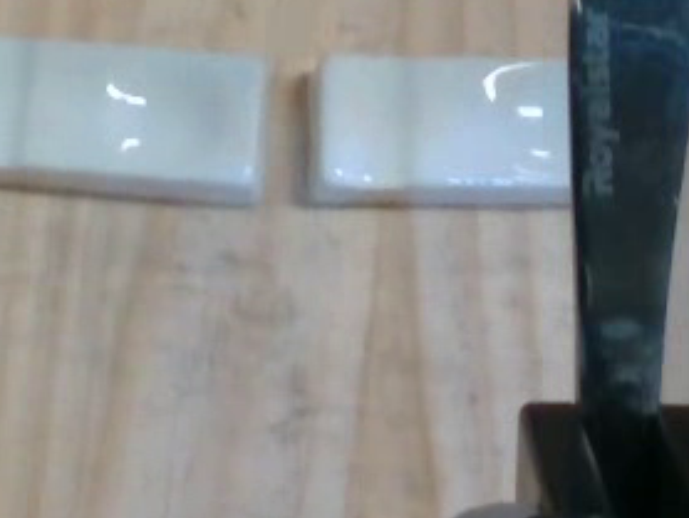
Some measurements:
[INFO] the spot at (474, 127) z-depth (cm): 34
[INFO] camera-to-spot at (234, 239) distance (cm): 35
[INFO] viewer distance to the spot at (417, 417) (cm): 34
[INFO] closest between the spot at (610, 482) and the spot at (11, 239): spot at (610, 482)
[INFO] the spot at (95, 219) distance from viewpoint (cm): 35
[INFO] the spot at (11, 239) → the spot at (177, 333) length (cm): 4
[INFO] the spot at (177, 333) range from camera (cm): 34
